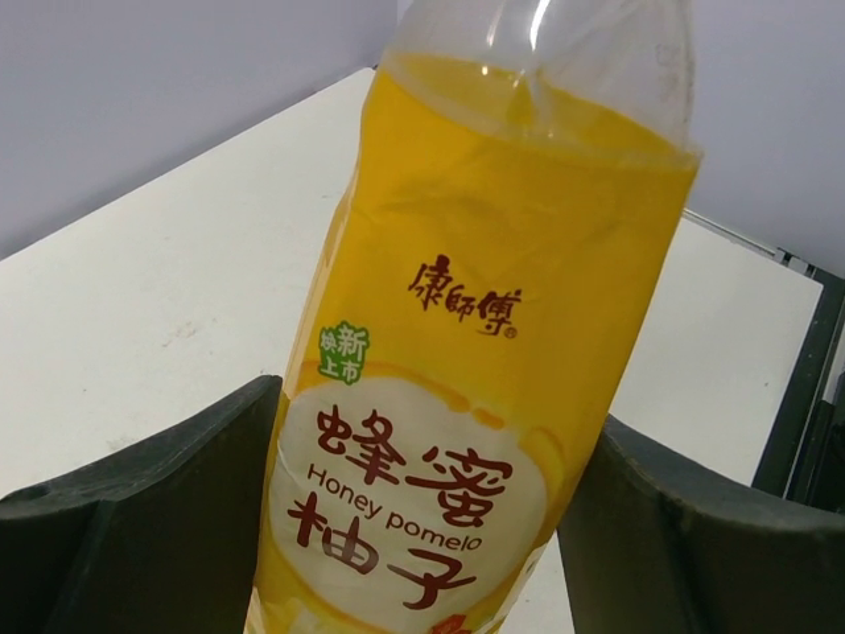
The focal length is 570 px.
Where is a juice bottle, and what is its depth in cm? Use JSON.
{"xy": [507, 217], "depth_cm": 7.9}
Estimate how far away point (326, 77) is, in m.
0.835
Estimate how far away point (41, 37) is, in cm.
50.5
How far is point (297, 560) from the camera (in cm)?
10.2
